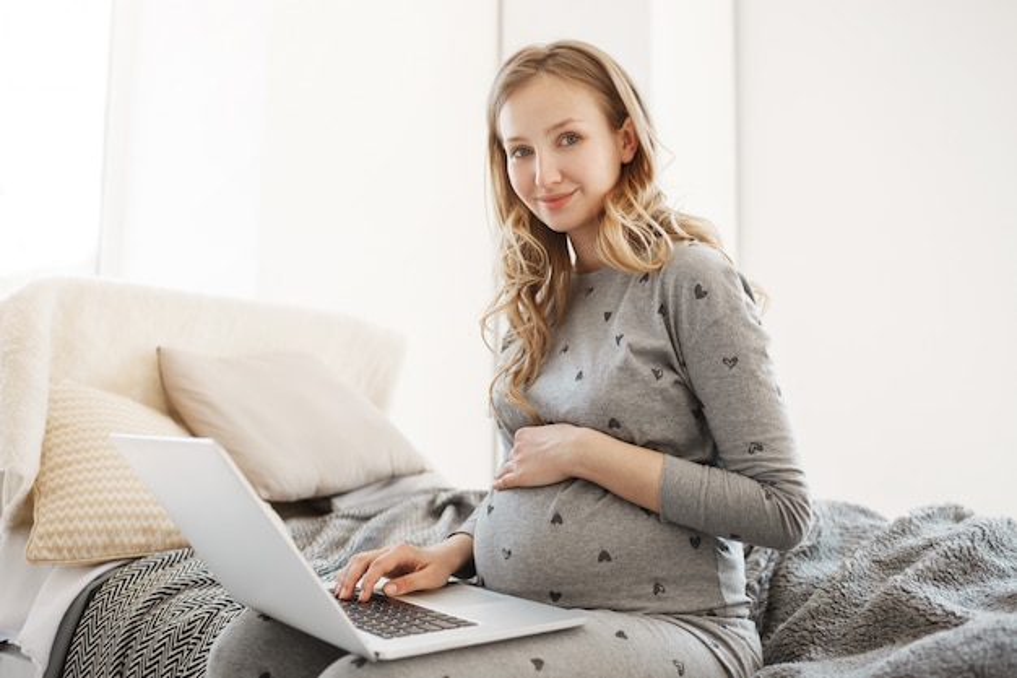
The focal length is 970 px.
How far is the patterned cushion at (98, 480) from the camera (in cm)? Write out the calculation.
Endpoints: (72, 381), (72, 565)
True span ≈ 27.6 cm
Span in pixels = 565 − 381 = 184 px
Depth = focal length × true span / span in pixels = 970 × 27.6 / 184 = 145.5 cm
